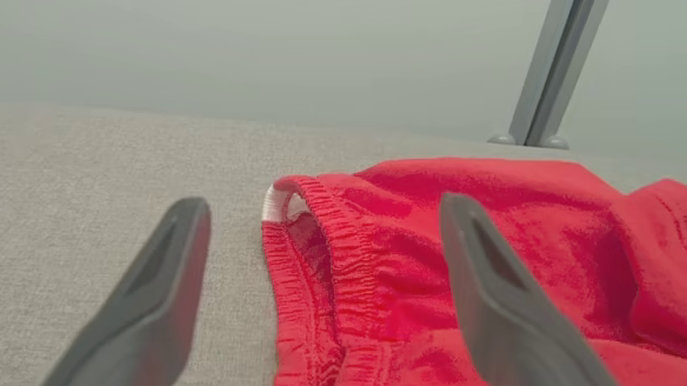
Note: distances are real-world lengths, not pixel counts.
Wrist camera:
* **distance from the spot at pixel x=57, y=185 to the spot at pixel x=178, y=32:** 35.0 centimeters
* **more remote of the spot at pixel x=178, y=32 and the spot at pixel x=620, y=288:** the spot at pixel x=178, y=32
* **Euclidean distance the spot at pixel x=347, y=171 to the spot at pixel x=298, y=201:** 9.4 centimeters
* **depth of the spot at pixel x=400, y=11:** 64.3 centimeters
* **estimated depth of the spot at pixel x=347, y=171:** 38.0 centimeters
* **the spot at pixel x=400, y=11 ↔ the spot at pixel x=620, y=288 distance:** 45.7 centimeters
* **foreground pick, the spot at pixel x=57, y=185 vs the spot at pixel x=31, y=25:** the spot at pixel x=57, y=185
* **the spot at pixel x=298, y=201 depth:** 29.1 centimeters
